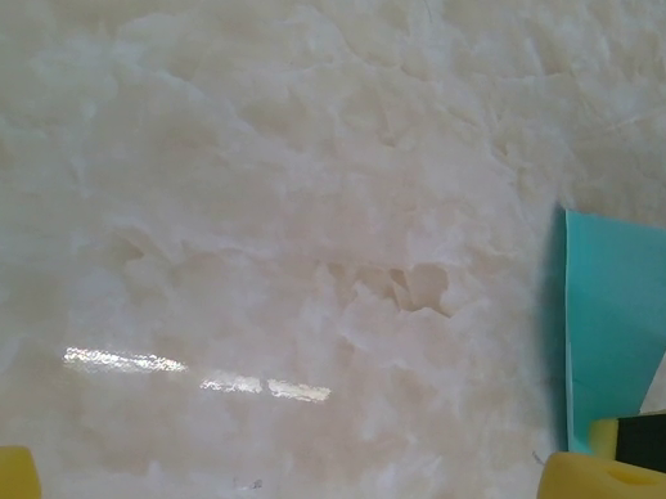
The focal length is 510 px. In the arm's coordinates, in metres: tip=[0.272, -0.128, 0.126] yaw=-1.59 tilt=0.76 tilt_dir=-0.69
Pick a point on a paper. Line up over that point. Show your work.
Paper: at (631, 273)
Going straight down, the gripper lands at: (134, 407)
Gap right in the image ≈ 0.328 m
Gap up in the image ≈ 0.076 m
Image right, in the arm's axes = (cos(yaw), sin(yaw)) = (cos(-1.59), sin(-1.59)) = (-0.019, -1.000)
Image up, in the arm's axes = (-sin(yaw), cos(yaw)) = (1.000, -0.019)
Move = gap right * image right + gap up * image up = 0.328 * (-0.019, -1.000) + 0.076 * (1.000, -0.019) = (0.070, -0.329) m
Target = tip + move = (0.272, -0.128) + (0.070, -0.329) = (0.342, -0.457) m
Distance to move = sqrt(0.070^2 + (-0.329)^2) = 0.336 m
Lined up already (within 0.02 m)? 0.336 >= 0.02, so no
